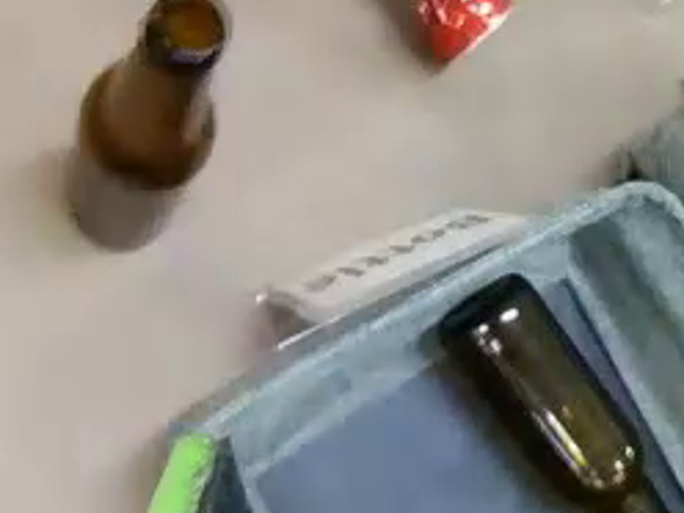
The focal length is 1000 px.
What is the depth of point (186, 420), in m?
0.437
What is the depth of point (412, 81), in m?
0.551
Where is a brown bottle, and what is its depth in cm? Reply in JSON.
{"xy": [506, 335], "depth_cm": 47.0}
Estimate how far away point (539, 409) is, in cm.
47.1
